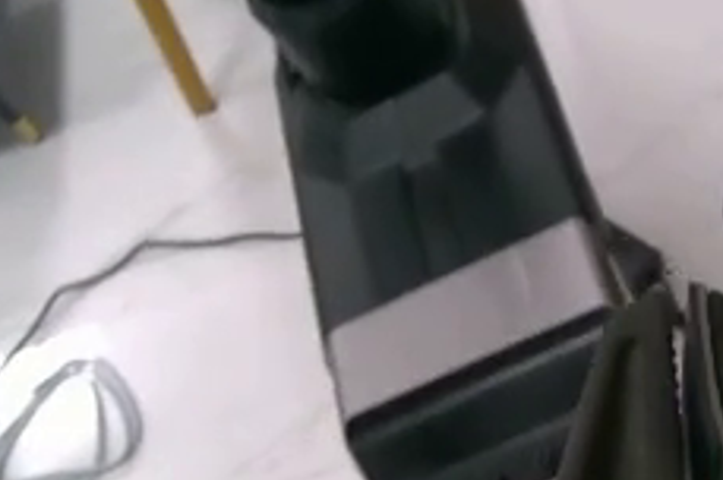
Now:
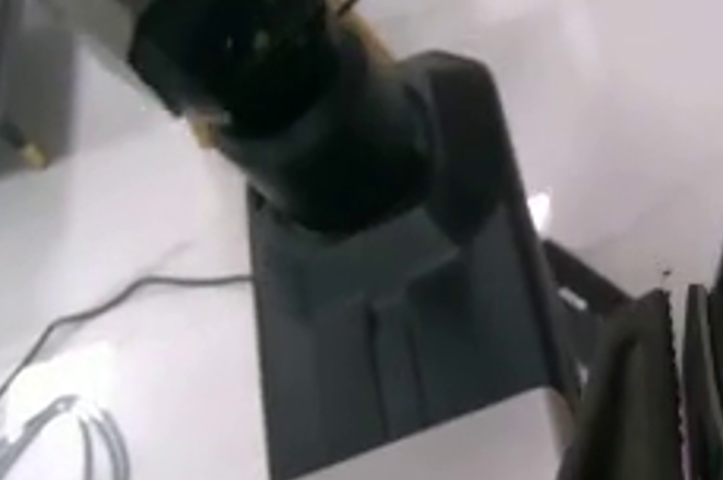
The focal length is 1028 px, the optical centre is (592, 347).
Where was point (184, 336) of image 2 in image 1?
[188, 297]
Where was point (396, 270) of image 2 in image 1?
[427, 131]
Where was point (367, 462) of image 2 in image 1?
[413, 301]
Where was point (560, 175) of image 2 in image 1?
hidden
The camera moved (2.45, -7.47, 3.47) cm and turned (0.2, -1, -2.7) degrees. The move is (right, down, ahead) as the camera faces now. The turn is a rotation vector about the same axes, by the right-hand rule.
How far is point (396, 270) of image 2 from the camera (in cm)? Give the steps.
In image 1: (427, 131)
Lens distortion: small
Corrected for the turn = (427, 131) rotated by (-0.2, 1, 2.7) degrees = (456, 128)
Shift in y = 128 - 270 = -142 px
Pixels from centre = 128 - 347 = -219 px
Depth = (focal length * move down - pixels from centre * move ahead) / shift = (1028 * (-7.47) - (-219) * 3.47) / (-142) = (-7679.16 - (-759.93)) / (-142) = -6919.23 / (-142) = 48.7 cm
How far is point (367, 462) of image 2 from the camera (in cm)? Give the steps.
In image 1: (413, 301)
Lens distortion: small
Corrected for the turn = (413, 301) rotated by (-0.2, 1, 2.7) degrees = (434, 297)
Shift in y = 297 - 462 = -165 px
Pixels from centre = 297 - 347 = -50 px
Depth = (focal length * move down - pixels from centre * move ahead) / shift = (1028 * (-7.47) - (-50) * 3.47) / (-165) = (-7679.16 - (-173.5)) / (-165) = -7505.66 / (-165) = 45.5 cm
